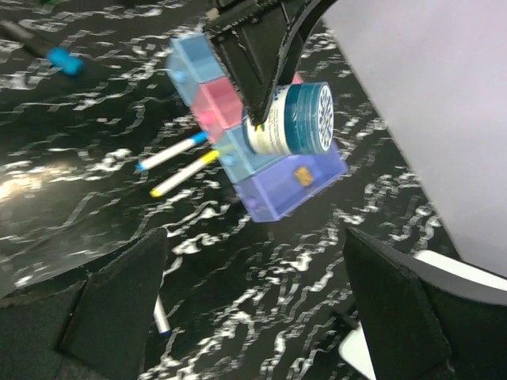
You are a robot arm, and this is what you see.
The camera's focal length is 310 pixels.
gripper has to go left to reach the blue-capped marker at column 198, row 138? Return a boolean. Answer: True
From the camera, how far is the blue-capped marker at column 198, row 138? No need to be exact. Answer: 20 inches.
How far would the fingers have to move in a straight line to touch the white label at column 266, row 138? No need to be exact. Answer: About 5 inches straight-line.
